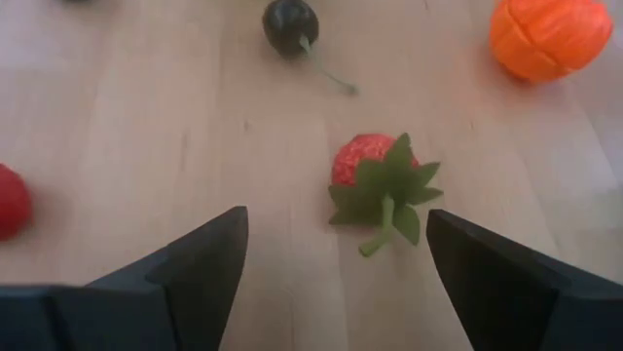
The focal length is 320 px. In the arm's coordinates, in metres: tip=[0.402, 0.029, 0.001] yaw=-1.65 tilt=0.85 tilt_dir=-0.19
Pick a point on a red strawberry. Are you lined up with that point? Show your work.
Red strawberry: at (375, 168)
Where the gripper would land, going straight down: (334, 235)
Error right in the image ≈ 0.006 m
Error up in the image ≈ 0.012 m
Image right, in the arm's axes = (cos(yaw), sin(yaw)) = (cos(-1.65), sin(-1.65)) = (-0.079, -0.997)
Image up, in the arm's axes = (-sin(yaw), cos(yaw)) = (0.997, -0.079)
Move = error right × image right + error up × image up = 0.006 × (-0.079, -0.997) + 0.012 × (0.997, -0.079) = (0.011, -0.007) m
Target = tip + move = (0.402, 0.029) + (0.011, -0.007) = (0.413, 0.022) m
Distance to move = √(0.011² + (-0.007)²) = 0.013 m
Lined up (within 0.02 m)? 0.013 < 0.02, so yes
